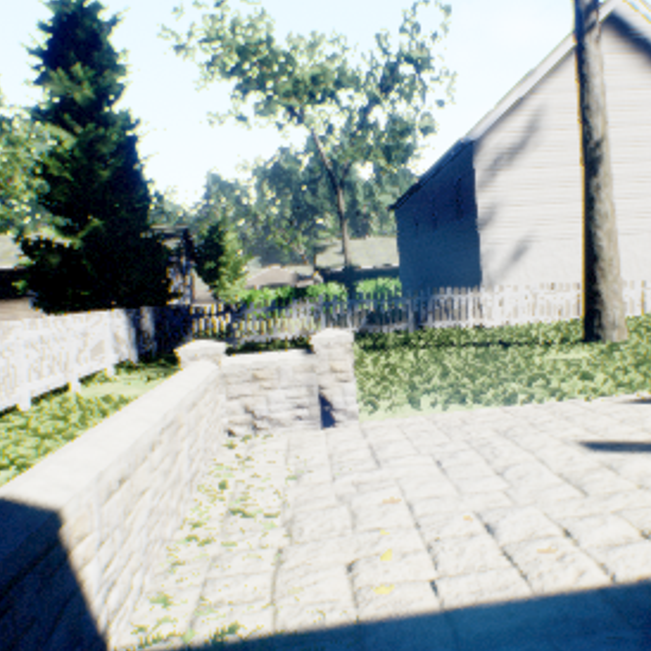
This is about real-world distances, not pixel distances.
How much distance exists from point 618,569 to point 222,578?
79.4 inches

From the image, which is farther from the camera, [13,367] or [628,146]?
[628,146]

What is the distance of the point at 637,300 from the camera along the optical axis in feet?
74.6

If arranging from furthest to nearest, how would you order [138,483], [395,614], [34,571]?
[138,483], [395,614], [34,571]

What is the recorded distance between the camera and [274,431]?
26.5 feet

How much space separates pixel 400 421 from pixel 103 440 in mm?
4695

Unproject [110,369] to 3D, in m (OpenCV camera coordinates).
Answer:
(-4.63, 1.00, 17.40)

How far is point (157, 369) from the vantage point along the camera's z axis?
18309 mm

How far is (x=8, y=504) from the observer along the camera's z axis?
2607mm

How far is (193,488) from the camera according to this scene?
5.78 m

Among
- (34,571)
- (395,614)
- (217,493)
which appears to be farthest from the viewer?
(217,493)

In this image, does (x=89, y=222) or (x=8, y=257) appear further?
(x=8, y=257)

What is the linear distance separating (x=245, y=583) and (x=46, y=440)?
19.0 ft

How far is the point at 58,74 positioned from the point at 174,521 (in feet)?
79.7

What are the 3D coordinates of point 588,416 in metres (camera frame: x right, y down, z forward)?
(2.61, 0.91, 7.25)

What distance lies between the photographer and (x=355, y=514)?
4.88 meters

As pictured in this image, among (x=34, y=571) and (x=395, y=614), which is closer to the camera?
(x=34, y=571)

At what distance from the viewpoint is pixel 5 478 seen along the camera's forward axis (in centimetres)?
746

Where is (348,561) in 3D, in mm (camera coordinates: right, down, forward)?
(134, 1267, 4030)

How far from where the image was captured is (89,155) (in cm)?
2611

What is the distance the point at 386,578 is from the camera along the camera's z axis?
3734 mm

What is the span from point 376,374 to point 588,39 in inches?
309

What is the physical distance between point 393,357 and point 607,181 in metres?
5.50
